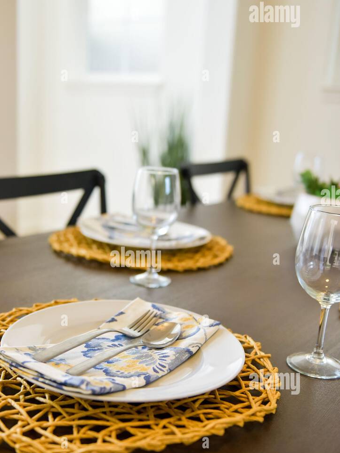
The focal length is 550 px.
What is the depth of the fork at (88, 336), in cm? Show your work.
Opposite edges: (35, 360), (157, 317)
Physical span parallel to the image plane ≈ 16.2 cm
Span in pixels = √((157 - 35)² + (360 - 317)²) = 129 px
Distance from the camera = focal length × physical span / span in pixels = 550 × 16.2 / 129 = 69.1 cm
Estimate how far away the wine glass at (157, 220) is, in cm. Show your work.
Opposite edges: (158, 167), (151, 288)
Physical span parallel to the image plane ≈ 22.6 cm
Span in pixels = √((158 - 151)² + (288 - 167)²) = 121 px
Distance from the camera = focal length × physical span / span in pixels = 550 × 22.6 / 121 = 102.7 cm
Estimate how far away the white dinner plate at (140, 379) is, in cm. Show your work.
Opposite edges: (2, 336), (241, 367)
Physical span parallel to the image plane ≈ 28.7 cm
Span in pixels = √((241 - 2)² + (367 - 336)²) = 241 px
Distance from the camera = focal length × physical span / span in pixels = 550 × 28.7 / 241 = 65.5 cm
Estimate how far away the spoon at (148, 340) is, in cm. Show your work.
Opposite edges: (75, 376), (179, 324)
Physical span parallel to the image plane ≈ 14.4 cm
Span in pixels = √((179 - 75)² + (376 - 324)²) = 116 px
Distance from the camera = focal length × physical span / span in pixels = 550 × 14.4 / 116 = 68.3 cm
